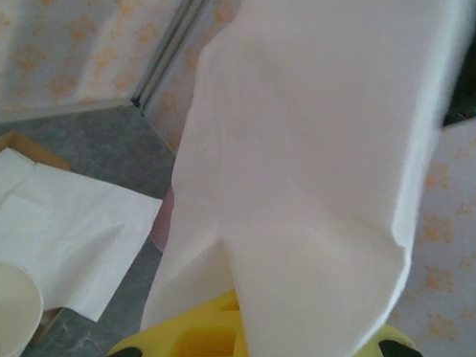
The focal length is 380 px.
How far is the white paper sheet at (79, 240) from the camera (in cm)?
52.0
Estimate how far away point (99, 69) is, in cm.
73.8
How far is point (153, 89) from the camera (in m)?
0.870
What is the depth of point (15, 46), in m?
0.574
